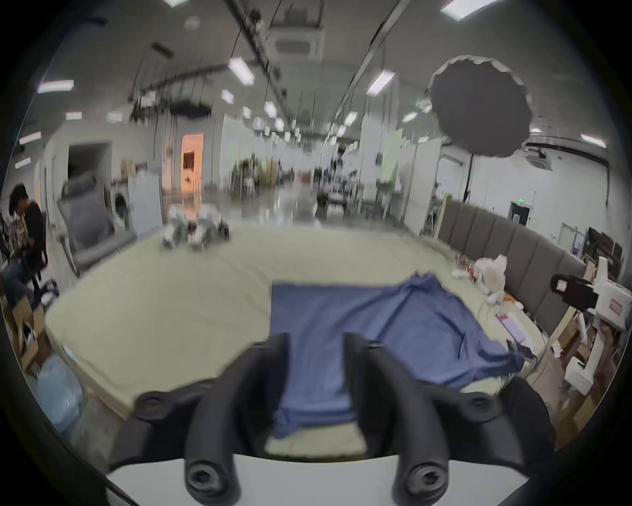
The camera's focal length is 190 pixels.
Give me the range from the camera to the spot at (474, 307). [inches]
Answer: 20.7 inches.
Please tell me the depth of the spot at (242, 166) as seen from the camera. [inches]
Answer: 220.0 inches or so.
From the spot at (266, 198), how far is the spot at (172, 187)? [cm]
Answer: Looks like 437.4 centimeters.
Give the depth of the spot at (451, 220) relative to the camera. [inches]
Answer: 43.9 inches or so.
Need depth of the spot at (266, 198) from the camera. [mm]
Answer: Somewhere near 5089 millimeters.
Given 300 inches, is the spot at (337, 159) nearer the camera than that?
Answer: yes
